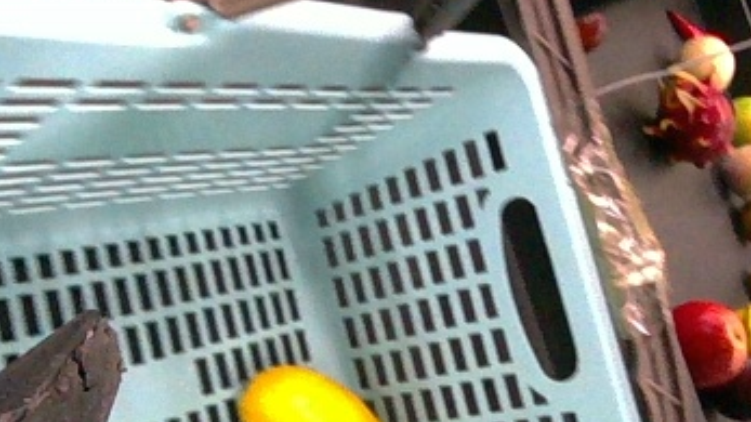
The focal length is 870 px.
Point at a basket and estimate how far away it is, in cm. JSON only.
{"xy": [308, 185], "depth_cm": 57.7}
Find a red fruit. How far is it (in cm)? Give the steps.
Position in the image: (713, 336)
Edges: (701, 301), (727, 381)
Span in the image = sqrt((727 - 701)^2 + (381 - 301)^2) = 84 px
Physical span ≈ 9.3 cm
Depth = focal length * physical span / span in the image = 870 * 9.3 / 84 = 96.3 cm
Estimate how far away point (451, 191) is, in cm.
52.7
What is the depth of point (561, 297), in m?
0.492
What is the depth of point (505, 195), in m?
0.506
